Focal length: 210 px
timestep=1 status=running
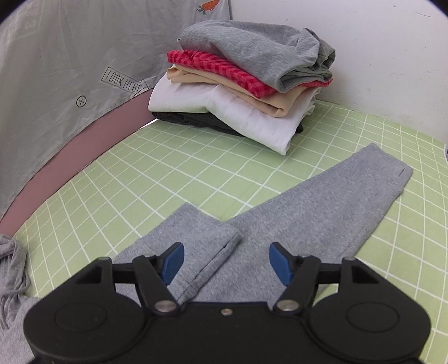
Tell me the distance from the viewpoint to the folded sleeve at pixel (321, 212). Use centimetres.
Roughly 22.8 cm.

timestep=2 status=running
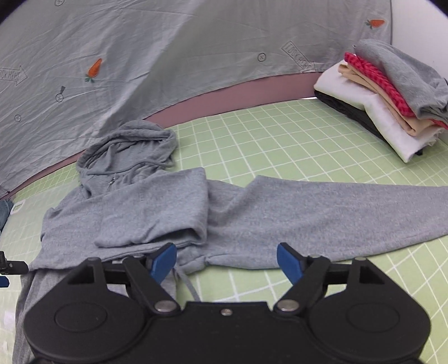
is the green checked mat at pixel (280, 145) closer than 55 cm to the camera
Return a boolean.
True

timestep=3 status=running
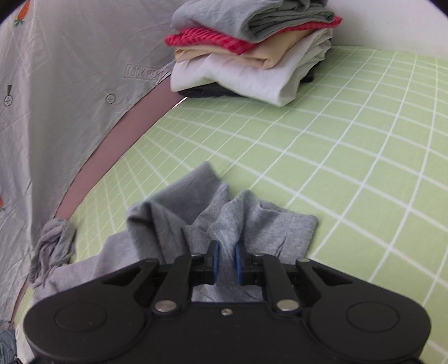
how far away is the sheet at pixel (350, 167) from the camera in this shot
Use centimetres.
Roughly 16.8 cm.

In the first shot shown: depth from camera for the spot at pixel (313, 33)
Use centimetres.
Roughly 23.8 cm.

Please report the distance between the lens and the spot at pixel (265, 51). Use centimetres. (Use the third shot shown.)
Roughly 22.8 cm.

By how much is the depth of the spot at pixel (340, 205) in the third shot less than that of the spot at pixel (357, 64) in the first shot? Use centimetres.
19.0 cm.

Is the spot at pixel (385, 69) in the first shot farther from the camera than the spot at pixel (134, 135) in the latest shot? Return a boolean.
False

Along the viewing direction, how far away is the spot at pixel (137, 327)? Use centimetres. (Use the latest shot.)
Roughly 4.4 cm.

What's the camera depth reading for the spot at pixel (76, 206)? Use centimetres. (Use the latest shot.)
Roughly 46.6 cm.

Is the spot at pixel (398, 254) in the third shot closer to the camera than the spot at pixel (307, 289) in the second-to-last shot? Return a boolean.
False

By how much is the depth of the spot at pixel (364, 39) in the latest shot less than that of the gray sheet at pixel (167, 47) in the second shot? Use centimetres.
10.7 cm.

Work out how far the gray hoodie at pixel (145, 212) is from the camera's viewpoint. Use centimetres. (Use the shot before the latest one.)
Roughly 28.4 cm.

